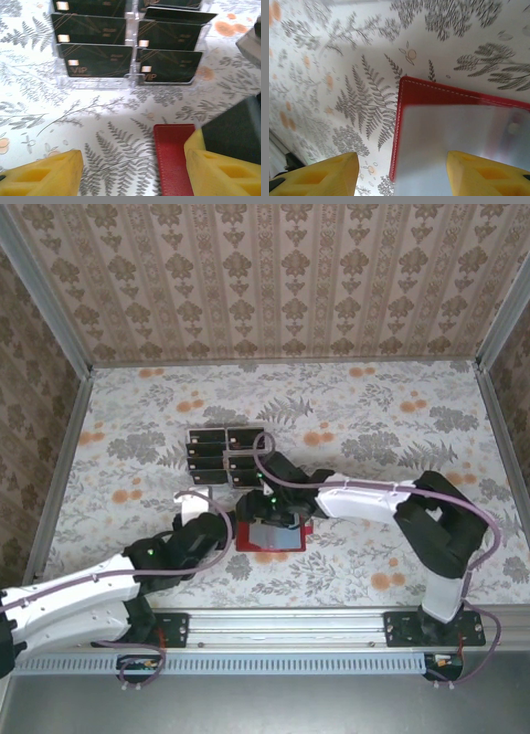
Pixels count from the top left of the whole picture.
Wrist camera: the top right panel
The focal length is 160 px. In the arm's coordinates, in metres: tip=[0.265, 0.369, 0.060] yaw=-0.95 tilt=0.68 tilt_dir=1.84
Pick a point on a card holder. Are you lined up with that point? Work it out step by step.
Card holder: at (432, 96)
Spot straight below the gripper: (431, 135)
Gap right in the picture: about 0.000 m
Gap up in the picture: about 0.031 m
Picture right, in the arm's axes = (cos(yaw), sin(yaw)) = (cos(-0.95), sin(-0.95)) = (0.582, -0.813)
Picture up, in the arm's axes = (-sin(yaw), cos(yaw)) = (0.813, 0.582)
Move = gap right * picture right + gap up * picture up = 0.000 * (0.582, -0.813) + 0.031 * (0.813, 0.582) = (0.025, 0.018) m
Goal = tip + move = (0.265, 0.369) + (0.025, 0.018) = (0.290, 0.387) m
Distance to move = sqrt(0.025^2 + 0.018^2) = 0.031 m
Lined up (within 0.02 m)? 0.031 >= 0.02, so no
